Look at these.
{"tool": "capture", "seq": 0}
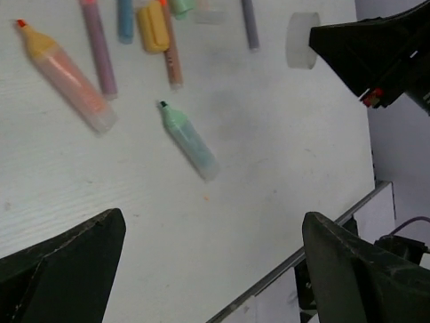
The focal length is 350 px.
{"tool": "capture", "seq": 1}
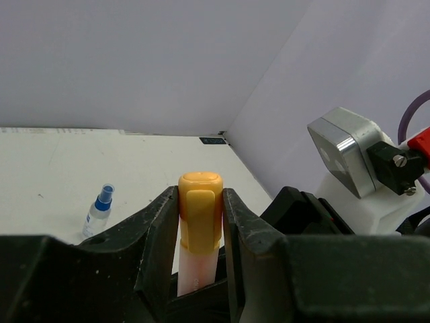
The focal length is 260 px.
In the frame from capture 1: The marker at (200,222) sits 18mm from the gripper's fingertips.
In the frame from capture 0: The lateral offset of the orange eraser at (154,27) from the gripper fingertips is 63mm to the left.
